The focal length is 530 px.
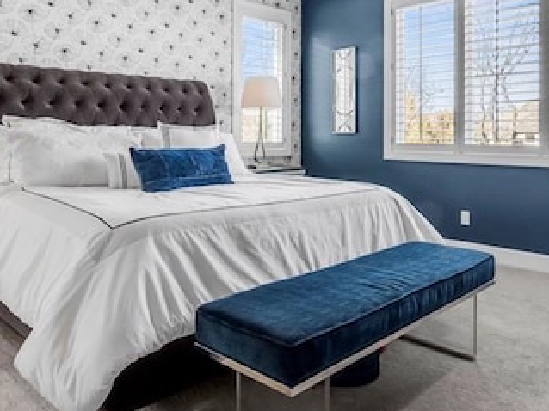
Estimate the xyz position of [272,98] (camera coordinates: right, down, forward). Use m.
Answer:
(-0.02, -0.99, 4.76)

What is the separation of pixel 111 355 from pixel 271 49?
431 cm

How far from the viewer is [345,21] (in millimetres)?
5267

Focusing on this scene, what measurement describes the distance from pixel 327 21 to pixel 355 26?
38 cm

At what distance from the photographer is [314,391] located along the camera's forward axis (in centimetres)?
223

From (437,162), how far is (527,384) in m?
2.63

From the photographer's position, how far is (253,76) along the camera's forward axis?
5.20 m

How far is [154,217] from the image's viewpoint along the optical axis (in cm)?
205

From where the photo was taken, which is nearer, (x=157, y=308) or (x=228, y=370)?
(x=157, y=308)

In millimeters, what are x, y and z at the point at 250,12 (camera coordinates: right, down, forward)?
(-247, -1954, 5150)

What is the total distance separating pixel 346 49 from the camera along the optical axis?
5.28 meters

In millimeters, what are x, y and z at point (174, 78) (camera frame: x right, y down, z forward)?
(-899, -1152, 4637)

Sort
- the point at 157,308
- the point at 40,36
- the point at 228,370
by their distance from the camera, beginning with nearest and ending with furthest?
the point at 157,308
the point at 228,370
the point at 40,36

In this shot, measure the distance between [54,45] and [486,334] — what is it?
349 cm

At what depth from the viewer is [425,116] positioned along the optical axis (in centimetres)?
474

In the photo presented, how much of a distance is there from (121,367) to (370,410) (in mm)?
957

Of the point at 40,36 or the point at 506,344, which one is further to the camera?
the point at 40,36

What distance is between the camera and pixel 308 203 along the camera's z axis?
2.61 meters

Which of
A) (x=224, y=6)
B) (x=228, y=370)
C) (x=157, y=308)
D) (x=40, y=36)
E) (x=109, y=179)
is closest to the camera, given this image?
(x=157, y=308)

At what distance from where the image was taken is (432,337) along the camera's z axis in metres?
2.83

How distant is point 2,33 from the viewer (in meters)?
3.60

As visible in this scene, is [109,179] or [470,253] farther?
[109,179]

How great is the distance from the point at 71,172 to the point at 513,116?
3.32m
